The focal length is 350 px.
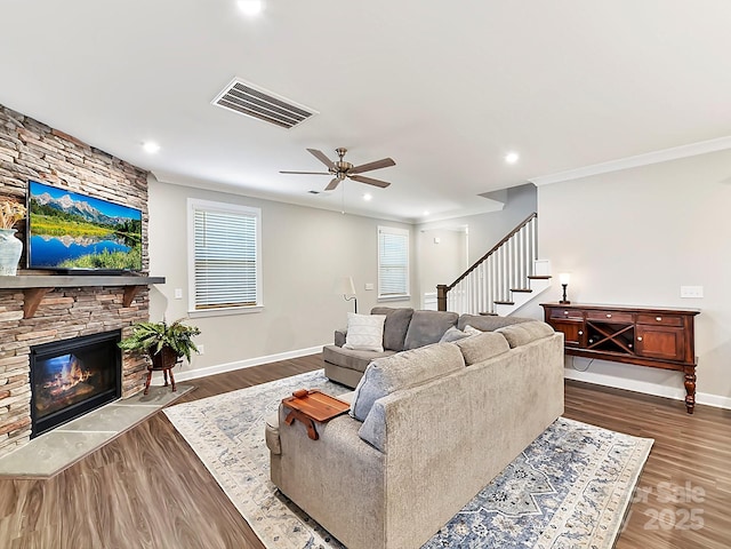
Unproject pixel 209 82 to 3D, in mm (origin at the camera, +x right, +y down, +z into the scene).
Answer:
(-1067, -1310, 2385)

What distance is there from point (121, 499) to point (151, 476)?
0.79 ft

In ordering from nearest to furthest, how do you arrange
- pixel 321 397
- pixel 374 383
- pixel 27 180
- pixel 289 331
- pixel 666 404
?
pixel 374 383, pixel 321 397, pixel 27 180, pixel 666 404, pixel 289 331

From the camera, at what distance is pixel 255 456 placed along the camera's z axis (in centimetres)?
267

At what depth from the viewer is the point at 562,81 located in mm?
2398

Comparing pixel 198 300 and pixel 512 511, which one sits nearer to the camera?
pixel 512 511

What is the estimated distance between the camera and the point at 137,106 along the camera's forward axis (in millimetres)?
2721

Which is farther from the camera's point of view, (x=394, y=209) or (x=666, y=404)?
(x=394, y=209)

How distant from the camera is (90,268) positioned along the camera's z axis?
3521 mm

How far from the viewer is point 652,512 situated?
2.02 metres

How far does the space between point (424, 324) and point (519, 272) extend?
1.96 m

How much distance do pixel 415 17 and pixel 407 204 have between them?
4.60 metres

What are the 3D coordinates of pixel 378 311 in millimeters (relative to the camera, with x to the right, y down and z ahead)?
(181, 510, 4789)

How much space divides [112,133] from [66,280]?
55.2 inches

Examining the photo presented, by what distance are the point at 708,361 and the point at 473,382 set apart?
11.0 feet

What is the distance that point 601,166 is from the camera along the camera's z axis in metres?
4.21

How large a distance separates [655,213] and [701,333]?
53.8 inches

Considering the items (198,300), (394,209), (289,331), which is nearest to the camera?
(198,300)

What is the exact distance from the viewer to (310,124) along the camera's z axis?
3020 millimetres

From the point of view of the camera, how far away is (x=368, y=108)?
2.75m

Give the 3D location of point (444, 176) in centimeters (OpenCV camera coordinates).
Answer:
(107, -131, 468)

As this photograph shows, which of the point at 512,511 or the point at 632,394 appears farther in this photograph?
the point at 632,394

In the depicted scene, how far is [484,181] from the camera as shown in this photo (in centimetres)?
494
